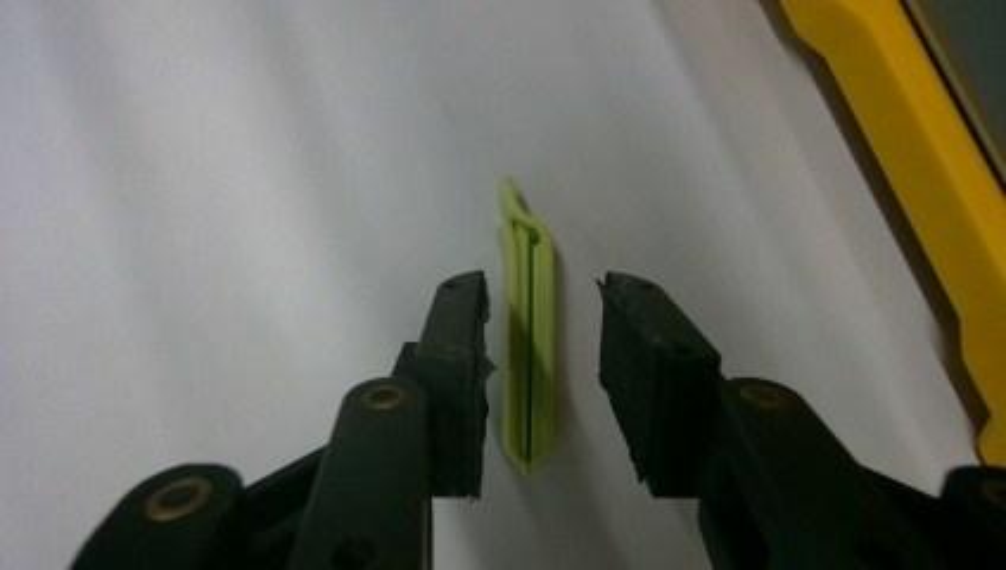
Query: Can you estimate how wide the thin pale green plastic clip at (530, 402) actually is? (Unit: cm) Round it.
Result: About 1 cm across.
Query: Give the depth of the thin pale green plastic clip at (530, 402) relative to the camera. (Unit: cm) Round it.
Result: Its depth is about 12 cm.
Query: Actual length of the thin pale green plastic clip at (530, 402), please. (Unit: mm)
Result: I make the thin pale green plastic clip at (530, 402) about 61 mm.
